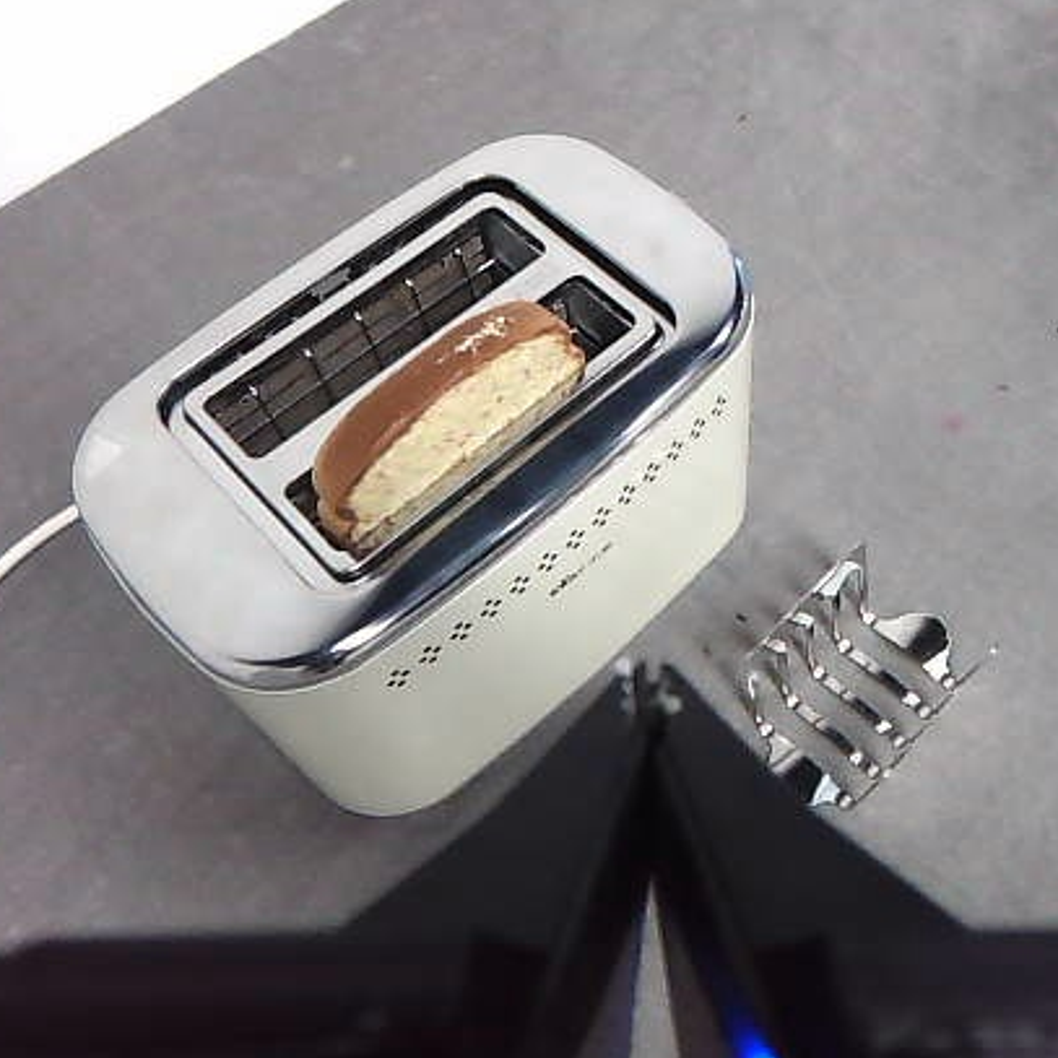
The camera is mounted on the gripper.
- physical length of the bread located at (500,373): 11.0cm
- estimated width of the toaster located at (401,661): 24.9cm
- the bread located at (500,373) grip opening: 4.4cm
